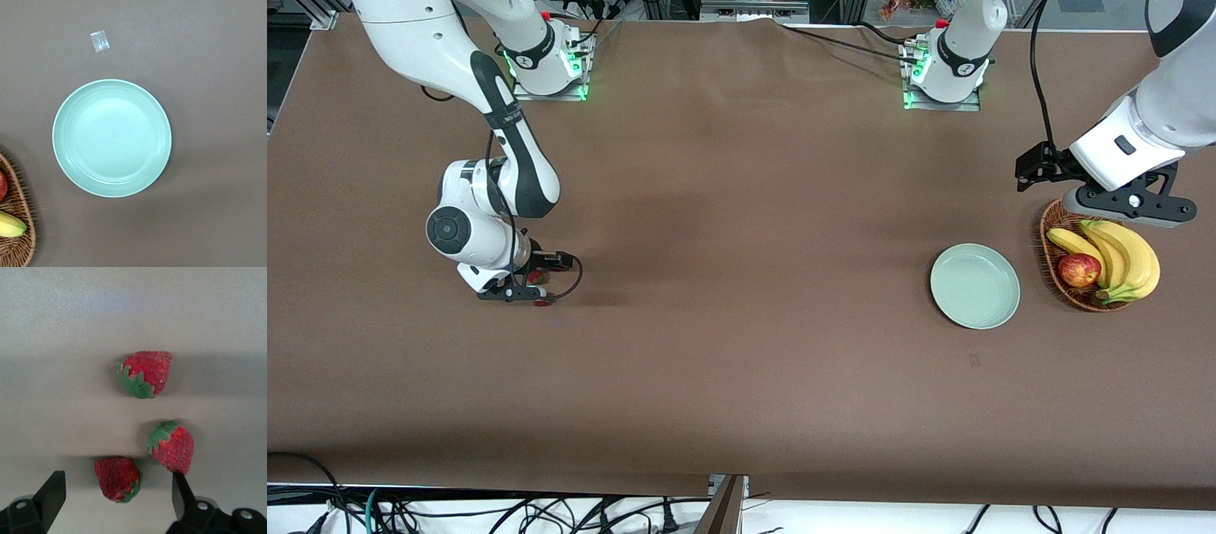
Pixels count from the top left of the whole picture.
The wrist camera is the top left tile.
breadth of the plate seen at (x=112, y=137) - 0.20 meters.
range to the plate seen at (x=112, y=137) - 0.56 meters.
